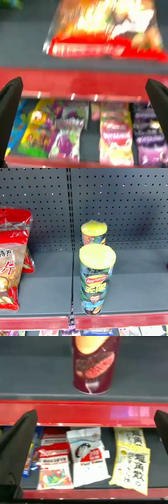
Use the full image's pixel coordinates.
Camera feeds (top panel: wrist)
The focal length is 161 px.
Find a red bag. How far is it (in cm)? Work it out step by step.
Position in the image: (105, 29)
Edges: (50, 26), (159, 30)
Apparent size = sqrt((159 - 50)**2 + (30 - 26)**2) = 109 px
Actual size ~ 15.7 cm
Depth = focal length * actual size / apparent size = 161 * 15.7 / 109 = 23.2 cm
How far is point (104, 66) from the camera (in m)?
0.22
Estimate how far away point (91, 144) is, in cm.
57.5
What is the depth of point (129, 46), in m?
0.22
